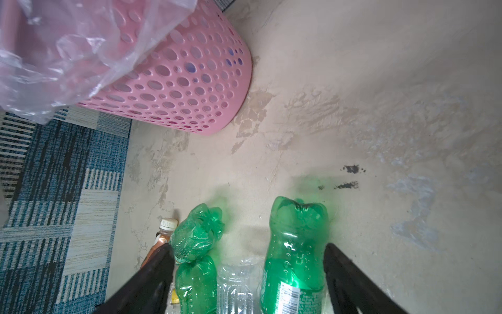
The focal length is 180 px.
> which direction does the green bottle near (293, 274) need to be dragged to reach the pink bin near (183, 90), right or left?
Left
> Tell me whether the green bottle near (293, 274) has to head closer to the camera or farther from the camera to reach the pink bin near (183, 90).
Farther
> The pink bin near (183, 90) won't move. To reach it, does the green bottle near (293, 274) go up or down in the image?
Up
